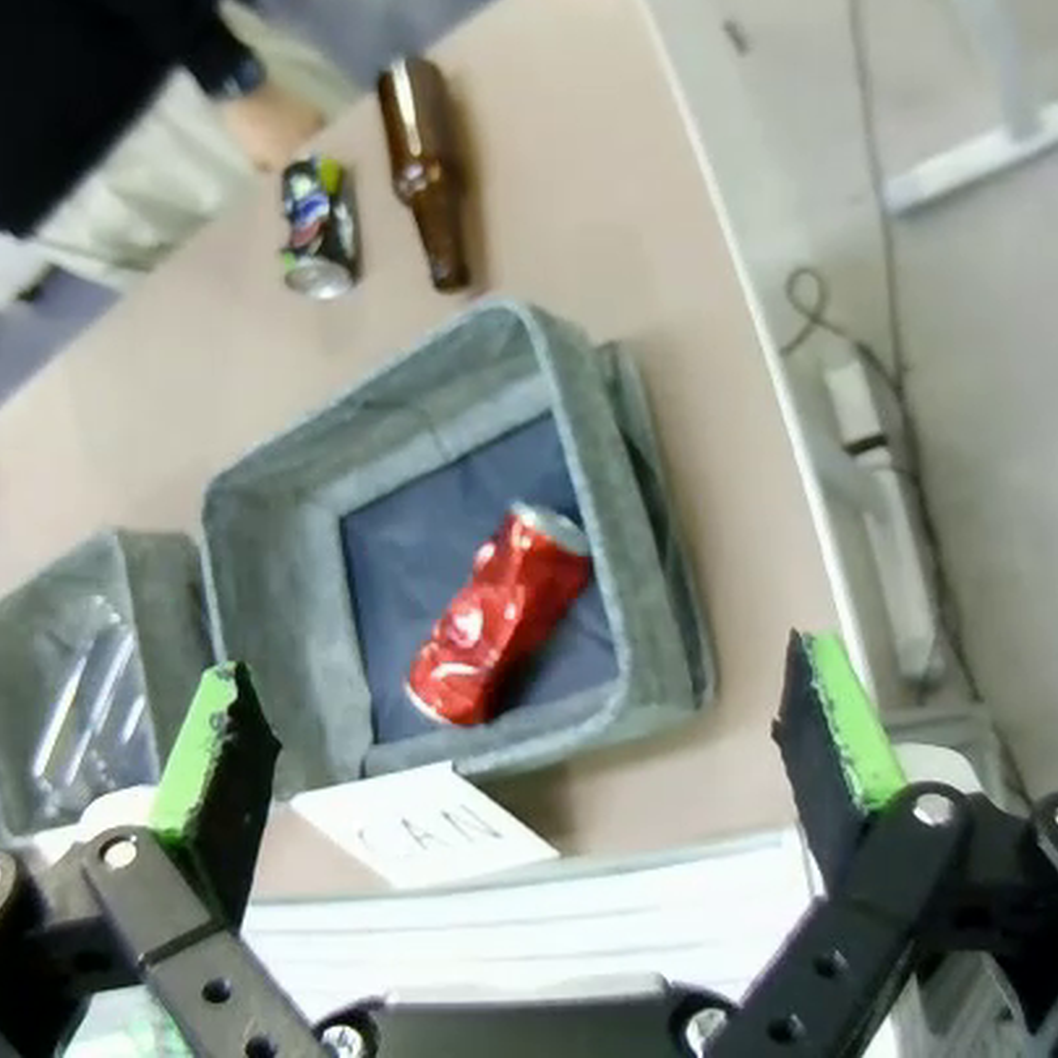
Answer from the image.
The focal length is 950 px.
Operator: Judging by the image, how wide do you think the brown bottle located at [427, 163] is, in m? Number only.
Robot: 0.049
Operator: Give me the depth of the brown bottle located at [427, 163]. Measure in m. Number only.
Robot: 0.629
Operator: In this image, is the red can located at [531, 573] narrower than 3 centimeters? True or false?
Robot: False.
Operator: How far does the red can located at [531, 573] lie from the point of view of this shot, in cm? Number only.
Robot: 49.3
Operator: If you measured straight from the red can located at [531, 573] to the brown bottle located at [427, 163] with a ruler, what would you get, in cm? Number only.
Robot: 30.0
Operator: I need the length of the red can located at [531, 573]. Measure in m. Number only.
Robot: 0.134
